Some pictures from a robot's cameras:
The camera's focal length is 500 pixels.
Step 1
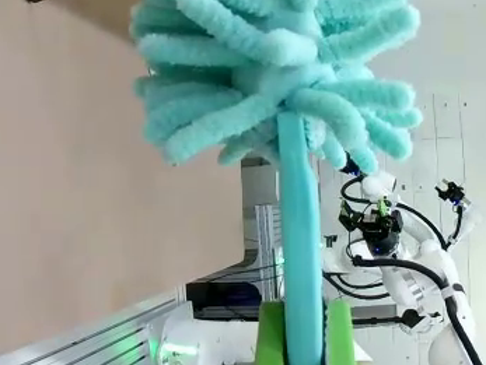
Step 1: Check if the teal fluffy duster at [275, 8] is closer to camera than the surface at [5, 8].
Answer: yes
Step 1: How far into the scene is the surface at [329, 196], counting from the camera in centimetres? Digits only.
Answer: 360.5
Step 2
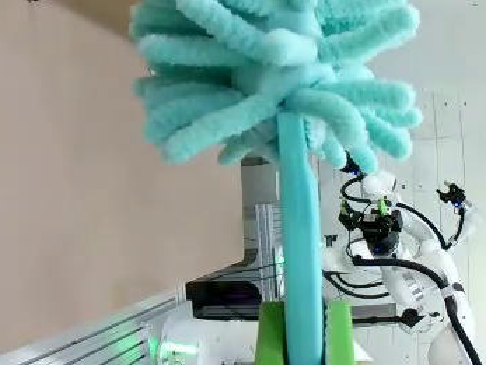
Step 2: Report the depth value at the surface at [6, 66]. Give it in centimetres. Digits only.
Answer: 48.6
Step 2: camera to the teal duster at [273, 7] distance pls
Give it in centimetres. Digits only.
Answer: 12.7
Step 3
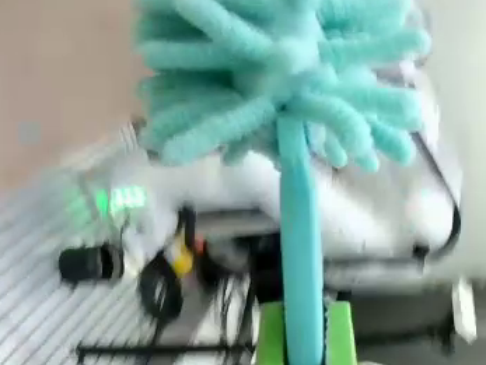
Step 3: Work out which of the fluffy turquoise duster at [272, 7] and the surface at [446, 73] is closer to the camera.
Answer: fluffy turquoise duster at [272, 7]
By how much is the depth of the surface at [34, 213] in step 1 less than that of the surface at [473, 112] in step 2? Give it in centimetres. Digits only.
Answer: 310.6
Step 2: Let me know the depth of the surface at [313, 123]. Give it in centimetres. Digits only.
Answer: 13.4
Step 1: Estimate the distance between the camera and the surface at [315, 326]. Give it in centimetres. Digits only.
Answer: 11.9
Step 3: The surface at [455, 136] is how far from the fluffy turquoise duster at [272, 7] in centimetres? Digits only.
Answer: 398.2
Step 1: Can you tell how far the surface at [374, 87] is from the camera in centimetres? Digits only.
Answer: 13.3
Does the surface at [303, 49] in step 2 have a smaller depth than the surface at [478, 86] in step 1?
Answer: yes
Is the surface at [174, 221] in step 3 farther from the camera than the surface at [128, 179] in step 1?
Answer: yes
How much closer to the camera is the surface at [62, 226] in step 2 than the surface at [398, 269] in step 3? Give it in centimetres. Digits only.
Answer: 30.8
